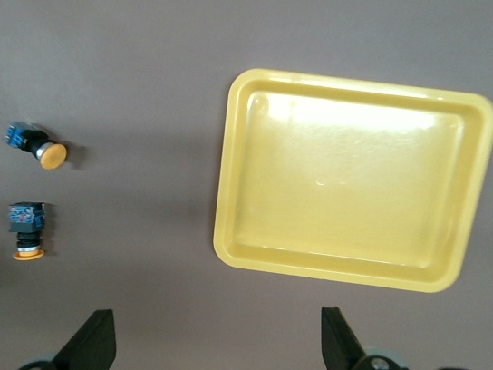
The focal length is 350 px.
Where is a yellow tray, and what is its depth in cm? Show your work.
Position in the image: (354, 178)
Edges: (220, 166), (478, 196)
Size in the image = sqrt((478 - 220)**2 + (196 - 166)**2) = 260 px
Real size ~ 33.5 cm
Depth = focal length * real size / size in the image = 350 * 33.5 / 260 = 45.1 cm
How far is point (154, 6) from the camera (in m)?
0.451
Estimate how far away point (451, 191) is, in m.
0.467
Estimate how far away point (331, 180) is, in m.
0.478
